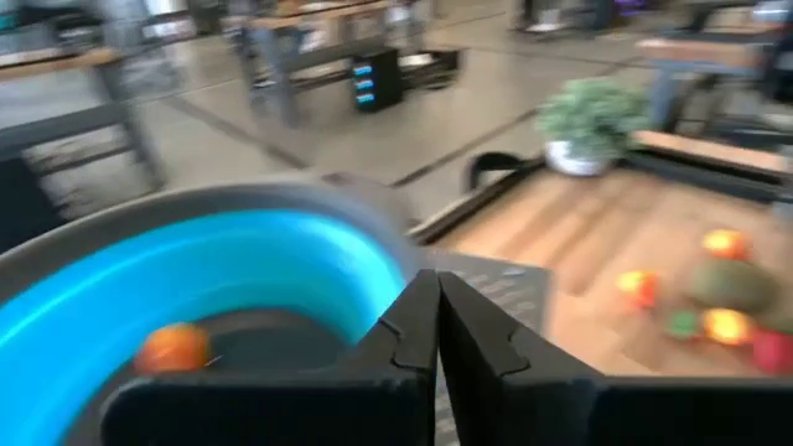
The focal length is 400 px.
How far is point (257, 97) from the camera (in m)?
4.43
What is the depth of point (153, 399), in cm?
3.4
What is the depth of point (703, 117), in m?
2.08
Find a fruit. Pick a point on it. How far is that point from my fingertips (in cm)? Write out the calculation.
Where the fingertips would meet: pixel (436, 296), depth ~ 11.0 cm
Fruit: pixel (175, 351), depth ~ 20.2 cm
Forward = object depth - fingertip depth = 20.2 - 11.0 = 9.2 cm
Right of the fingertips ~ -12.3 cm
Down from the fingertips ~ 4.4 cm
Total distance = sqrt(forward**2 + right**2 + down**2) = sqrt(9.2**2 + (-12.3)**2 + 4.4**2) = 16.0 cm
